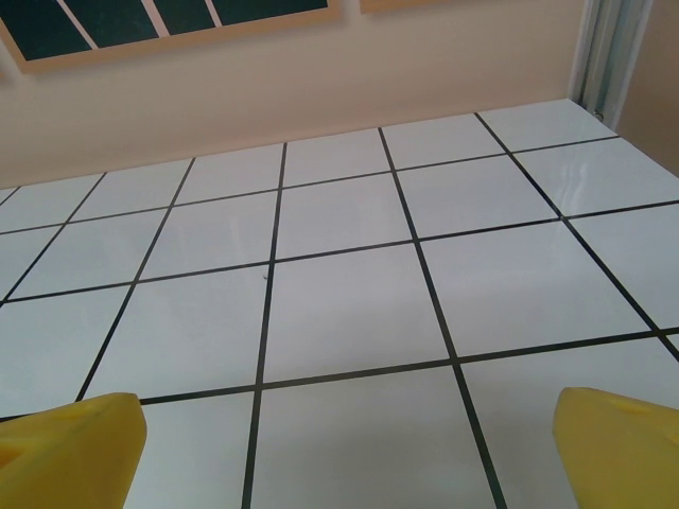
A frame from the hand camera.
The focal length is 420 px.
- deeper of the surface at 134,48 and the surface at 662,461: the surface at 134,48
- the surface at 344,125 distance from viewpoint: 46.7 centimeters
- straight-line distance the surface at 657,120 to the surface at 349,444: 39.5 centimeters
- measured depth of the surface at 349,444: 18.3 centimeters
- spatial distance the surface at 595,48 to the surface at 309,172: 31.9 centimeters
